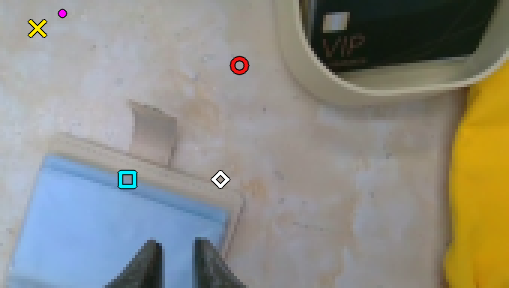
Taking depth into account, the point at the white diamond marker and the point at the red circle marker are 6 centimeters apart.
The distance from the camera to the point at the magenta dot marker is 23 centimeters.
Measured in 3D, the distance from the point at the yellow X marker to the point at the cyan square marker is 9 centimeters.
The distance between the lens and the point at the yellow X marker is 23 centimeters.
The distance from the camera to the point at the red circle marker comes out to 25 centimeters.
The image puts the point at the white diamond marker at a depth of 24 centimeters.
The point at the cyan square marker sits 22 centimeters from the camera.
